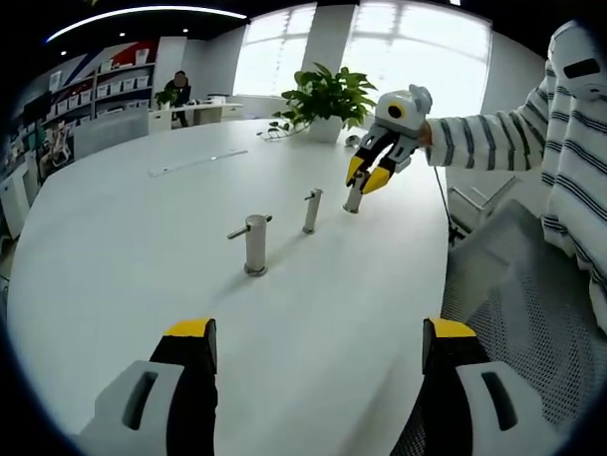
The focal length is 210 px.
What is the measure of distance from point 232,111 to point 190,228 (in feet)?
10.370

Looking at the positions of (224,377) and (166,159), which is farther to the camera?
(166,159)

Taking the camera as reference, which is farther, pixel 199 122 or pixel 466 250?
pixel 199 122

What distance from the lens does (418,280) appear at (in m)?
0.246

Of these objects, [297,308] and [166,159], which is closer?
[297,308]

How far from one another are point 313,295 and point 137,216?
0.975ft

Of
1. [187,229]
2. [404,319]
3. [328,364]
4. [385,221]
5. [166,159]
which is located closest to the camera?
[328,364]

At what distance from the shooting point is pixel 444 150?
29.8cm

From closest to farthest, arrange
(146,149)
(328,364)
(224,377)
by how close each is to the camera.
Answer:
(224,377) → (328,364) → (146,149)

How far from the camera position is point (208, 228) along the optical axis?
0.271 m

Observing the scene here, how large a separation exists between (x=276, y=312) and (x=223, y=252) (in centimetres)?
10.0

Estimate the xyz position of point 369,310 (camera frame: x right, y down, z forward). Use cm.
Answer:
(6.8, 8.6, 20.0)

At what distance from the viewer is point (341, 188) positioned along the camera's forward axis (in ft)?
1.493

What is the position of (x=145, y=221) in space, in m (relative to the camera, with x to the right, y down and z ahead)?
(-0.243, -0.011, 0.256)

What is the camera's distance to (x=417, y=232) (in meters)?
0.349

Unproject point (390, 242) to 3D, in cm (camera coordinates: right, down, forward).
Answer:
(13.4, 2.3, 30.8)

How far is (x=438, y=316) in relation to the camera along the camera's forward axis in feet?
0.646

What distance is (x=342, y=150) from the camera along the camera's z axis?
0.790 metres

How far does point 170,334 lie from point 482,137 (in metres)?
0.473

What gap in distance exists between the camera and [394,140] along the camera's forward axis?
0.303 m

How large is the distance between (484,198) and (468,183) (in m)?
0.248

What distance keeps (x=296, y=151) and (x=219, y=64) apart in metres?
4.399

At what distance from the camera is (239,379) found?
0.126 m
